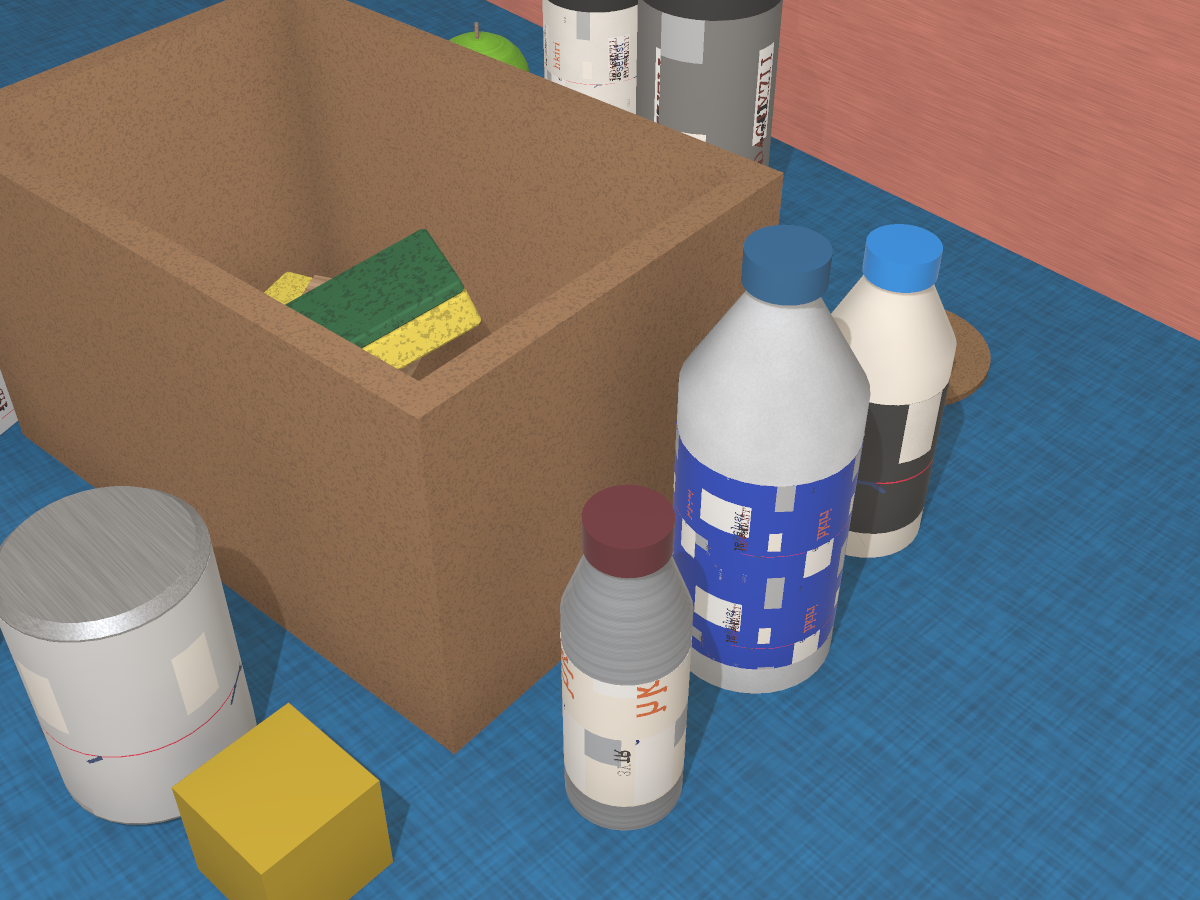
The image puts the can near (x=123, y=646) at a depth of 46.3 cm.
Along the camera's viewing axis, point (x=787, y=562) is 52.6 cm out.
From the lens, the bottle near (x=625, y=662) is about 46.3 cm away.
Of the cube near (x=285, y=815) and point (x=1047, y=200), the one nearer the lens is the cube near (x=285, y=815).
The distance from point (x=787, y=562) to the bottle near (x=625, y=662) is 9.2 cm.
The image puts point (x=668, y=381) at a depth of 55.6 cm.
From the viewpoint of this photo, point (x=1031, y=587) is 62.0 cm away.
